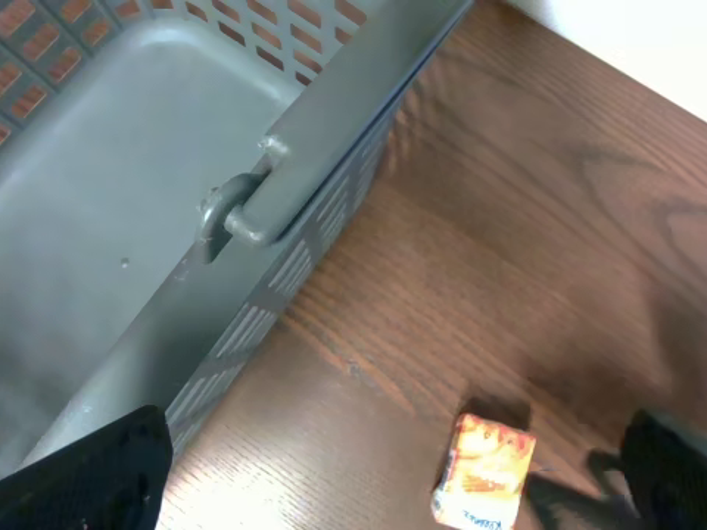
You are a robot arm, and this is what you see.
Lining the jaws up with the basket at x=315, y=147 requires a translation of 0.026 meters left and 0.036 meters up.
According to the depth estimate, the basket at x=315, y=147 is 0.167 meters from the camera.
